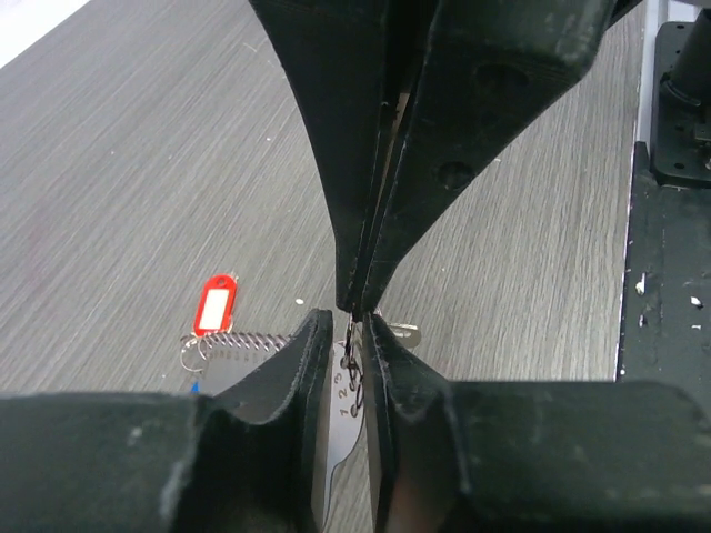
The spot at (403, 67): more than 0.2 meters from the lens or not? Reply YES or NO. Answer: NO
